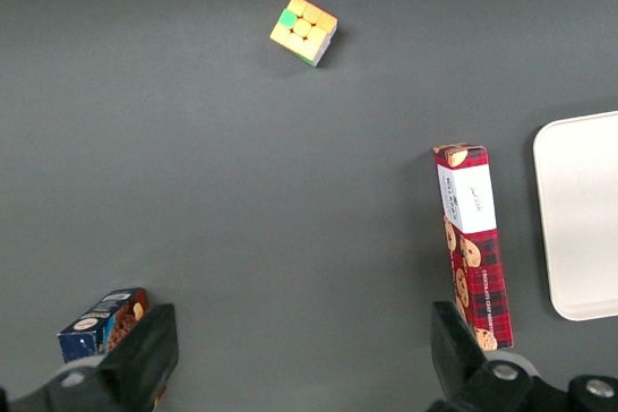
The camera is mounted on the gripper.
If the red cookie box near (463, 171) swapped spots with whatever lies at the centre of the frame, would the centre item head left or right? right
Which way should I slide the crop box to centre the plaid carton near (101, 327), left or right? left
